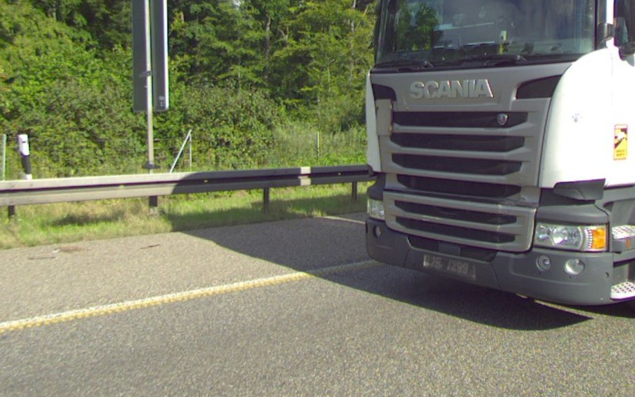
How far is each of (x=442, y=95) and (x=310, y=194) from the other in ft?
30.2

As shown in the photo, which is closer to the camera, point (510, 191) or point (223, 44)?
point (510, 191)

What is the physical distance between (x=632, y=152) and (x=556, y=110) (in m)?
0.64

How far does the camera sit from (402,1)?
6223mm

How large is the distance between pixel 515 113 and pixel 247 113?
49.0 ft

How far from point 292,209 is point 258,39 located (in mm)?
49901

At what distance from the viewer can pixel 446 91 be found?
5393 mm

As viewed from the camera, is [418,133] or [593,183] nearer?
[593,183]

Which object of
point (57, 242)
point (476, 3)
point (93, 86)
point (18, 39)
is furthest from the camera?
point (18, 39)

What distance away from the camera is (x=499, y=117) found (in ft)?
16.6

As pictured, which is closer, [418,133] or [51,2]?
[418,133]

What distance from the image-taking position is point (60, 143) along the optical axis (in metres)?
16.5

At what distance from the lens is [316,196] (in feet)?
46.3

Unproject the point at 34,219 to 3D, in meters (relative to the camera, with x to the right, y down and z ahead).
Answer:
(-4.25, 0.29, 10.49)

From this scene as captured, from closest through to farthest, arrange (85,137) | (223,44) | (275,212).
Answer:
1. (275,212)
2. (85,137)
3. (223,44)

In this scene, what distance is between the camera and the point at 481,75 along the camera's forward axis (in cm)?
515

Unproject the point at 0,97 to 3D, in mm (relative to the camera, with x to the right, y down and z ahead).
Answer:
(-8508, -2615, 18379)

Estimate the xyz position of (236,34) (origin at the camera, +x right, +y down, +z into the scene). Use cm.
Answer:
(-716, -1401, 5987)

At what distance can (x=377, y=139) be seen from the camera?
6.10 metres

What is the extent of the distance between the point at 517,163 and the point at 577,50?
88 centimetres

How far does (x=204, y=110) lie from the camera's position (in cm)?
1999

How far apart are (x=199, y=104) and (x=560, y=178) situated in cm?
1646

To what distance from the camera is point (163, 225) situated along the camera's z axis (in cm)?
961
